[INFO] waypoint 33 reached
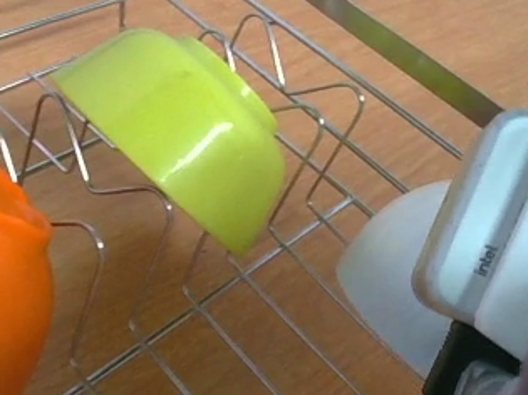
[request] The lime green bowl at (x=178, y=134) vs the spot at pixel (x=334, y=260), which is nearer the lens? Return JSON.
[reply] {"result": "lime green bowl at (x=178, y=134)"}
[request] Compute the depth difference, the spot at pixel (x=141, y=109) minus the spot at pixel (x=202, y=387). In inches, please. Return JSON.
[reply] {"result_in": -2.2}
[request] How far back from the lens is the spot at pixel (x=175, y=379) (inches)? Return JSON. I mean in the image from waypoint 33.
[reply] {"result_in": 11.5}
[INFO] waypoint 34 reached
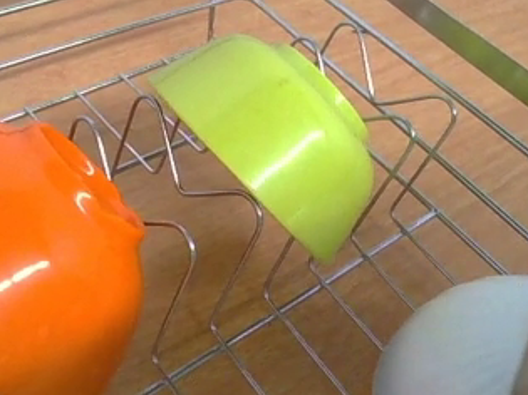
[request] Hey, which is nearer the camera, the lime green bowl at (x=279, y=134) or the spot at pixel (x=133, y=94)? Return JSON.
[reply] {"result": "lime green bowl at (x=279, y=134)"}
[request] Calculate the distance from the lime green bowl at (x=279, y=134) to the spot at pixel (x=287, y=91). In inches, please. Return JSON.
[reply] {"result_in": 0.7}
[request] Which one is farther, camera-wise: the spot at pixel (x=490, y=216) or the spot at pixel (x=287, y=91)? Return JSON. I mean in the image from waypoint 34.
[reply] {"result": "spot at pixel (x=490, y=216)"}
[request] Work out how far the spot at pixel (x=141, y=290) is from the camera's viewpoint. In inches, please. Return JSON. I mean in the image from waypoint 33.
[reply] {"result_in": 12.5}
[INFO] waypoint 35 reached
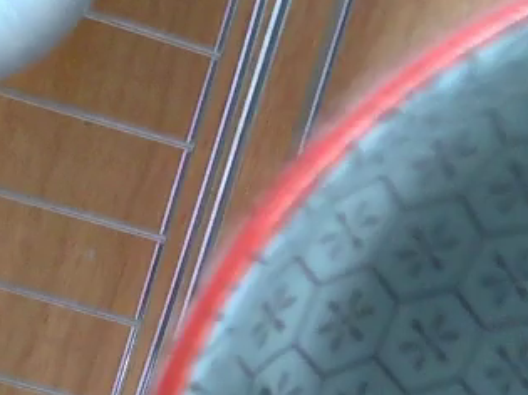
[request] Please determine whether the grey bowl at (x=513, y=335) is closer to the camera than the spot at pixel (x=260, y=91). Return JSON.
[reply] {"result": true}
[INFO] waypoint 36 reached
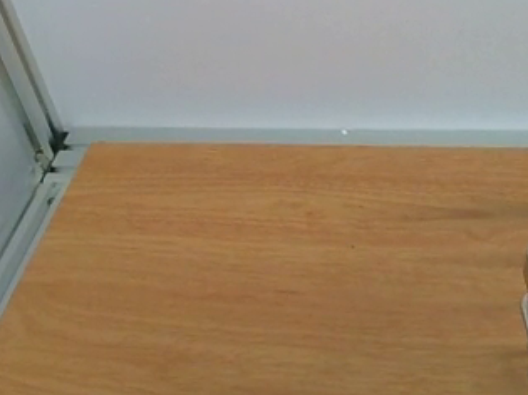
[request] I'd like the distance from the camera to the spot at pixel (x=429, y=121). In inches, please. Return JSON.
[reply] {"result_in": 20.5}
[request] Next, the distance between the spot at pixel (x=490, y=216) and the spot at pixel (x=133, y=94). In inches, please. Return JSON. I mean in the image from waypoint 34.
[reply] {"result_in": 9.0}
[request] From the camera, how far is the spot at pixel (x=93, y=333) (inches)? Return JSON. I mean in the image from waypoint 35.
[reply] {"result_in": 9.1}
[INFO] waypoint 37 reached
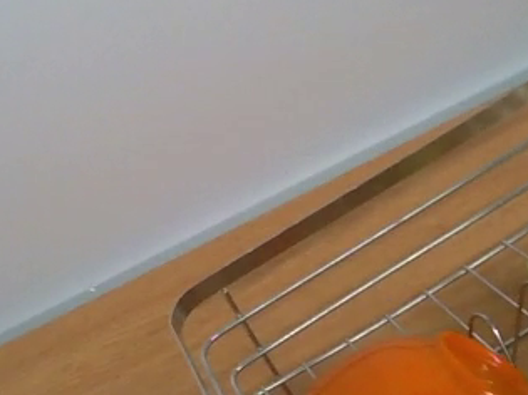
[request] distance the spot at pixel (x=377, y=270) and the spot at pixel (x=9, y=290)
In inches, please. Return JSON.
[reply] {"result_in": 13.0}
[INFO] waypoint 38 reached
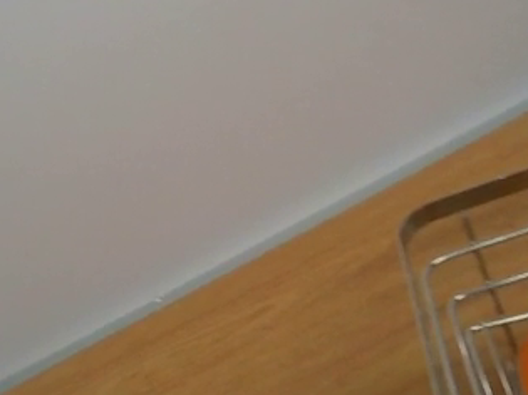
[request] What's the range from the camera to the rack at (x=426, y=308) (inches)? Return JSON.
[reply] {"result_in": 18.0}
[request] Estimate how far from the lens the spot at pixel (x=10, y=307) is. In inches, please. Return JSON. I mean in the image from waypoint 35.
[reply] {"result_in": 8.9}
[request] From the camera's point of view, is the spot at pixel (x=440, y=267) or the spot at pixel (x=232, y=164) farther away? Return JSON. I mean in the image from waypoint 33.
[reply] {"result": "spot at pixel (x=232, y=164)"}
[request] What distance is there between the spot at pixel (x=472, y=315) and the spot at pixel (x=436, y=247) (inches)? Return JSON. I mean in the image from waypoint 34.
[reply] {"result_in": 5.0}
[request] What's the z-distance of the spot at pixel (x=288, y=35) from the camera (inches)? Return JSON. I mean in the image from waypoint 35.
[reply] {"result_in": 9.1}
